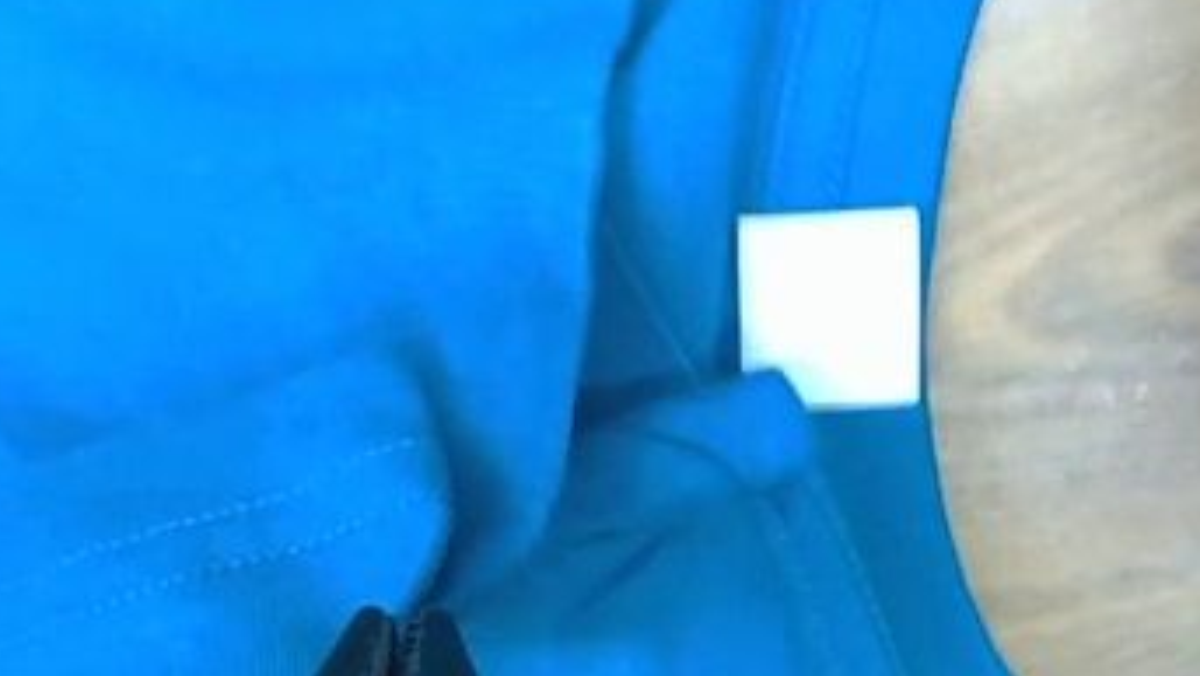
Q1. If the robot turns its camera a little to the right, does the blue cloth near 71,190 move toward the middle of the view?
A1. No

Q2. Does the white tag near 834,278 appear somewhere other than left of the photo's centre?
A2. Yes

